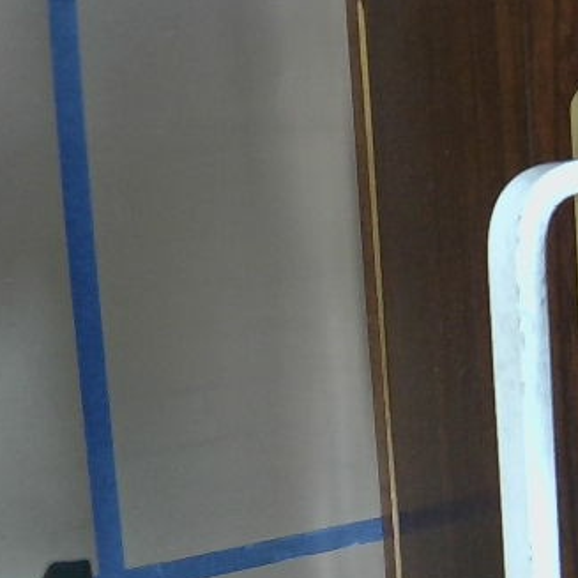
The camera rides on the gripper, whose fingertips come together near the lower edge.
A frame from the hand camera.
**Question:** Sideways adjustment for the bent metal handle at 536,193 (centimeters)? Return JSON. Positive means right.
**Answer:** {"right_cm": 4.5}

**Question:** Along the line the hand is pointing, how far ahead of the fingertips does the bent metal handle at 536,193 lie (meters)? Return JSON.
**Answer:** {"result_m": 0.028}

